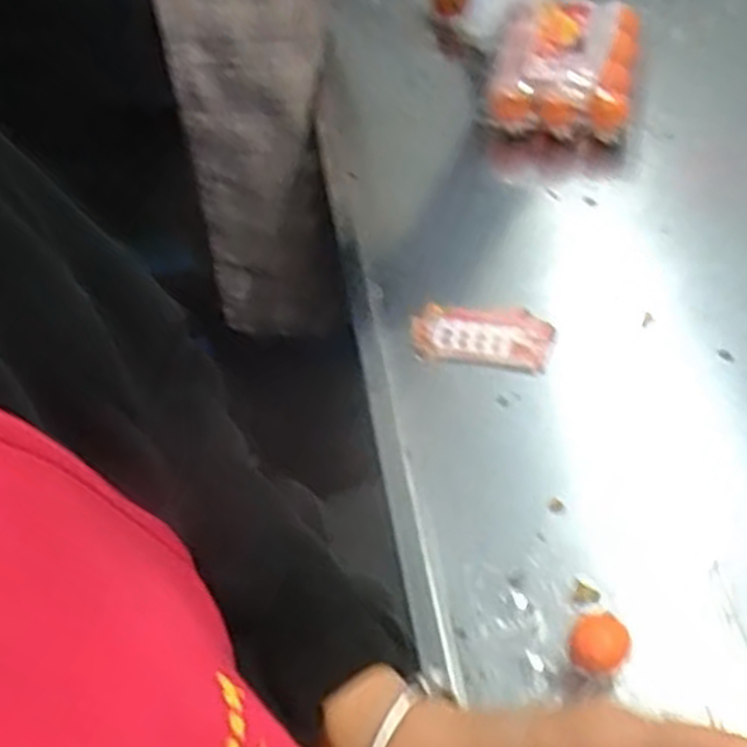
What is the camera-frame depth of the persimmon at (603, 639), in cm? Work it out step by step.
Edges: (599, 610), (599, 677)
True size across the line of sight ≈ 4.4 cm
Size in pixels = 677 − 610 = 67 px
Focal length ≈ 950 px
Distance from the camera = focal length × true size / size in pixels = 950 × 4.4 / 67 = 62.4 cm
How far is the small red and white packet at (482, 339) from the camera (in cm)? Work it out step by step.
Edges: (411, 325), (554, 346)
True size across the line of sight ≈ 12.1 cm
Size in pixels = √((554 − 411)² + (346 − 325)²) = 145 px
Distance from the camera = focal length × true size / size in pixels = 950 × 12.1 / 145 = 79.3 cm
